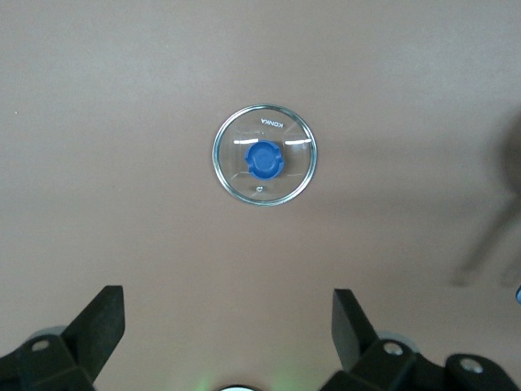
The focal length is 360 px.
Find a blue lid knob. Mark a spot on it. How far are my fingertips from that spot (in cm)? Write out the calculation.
Where the fingertips would meet: at (228, 309), depth ≈ 16.4 cm
Blue lid knob: at (263, 157), depth ≈ 54.8 cm
Forward = object depth − fingertip depth = 54.8 − 16.4 = 38.4 cm
Right of the fingertips ≈ 2.9 cm
Down from the fingertips ≈ -8.9 cm
Distance = √(forward² + right² + down²) = √(38.4² + 2.9² + (-8.9)²) = 39.5 cm
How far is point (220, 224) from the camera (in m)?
0.628
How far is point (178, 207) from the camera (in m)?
0.625
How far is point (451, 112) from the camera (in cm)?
57.2
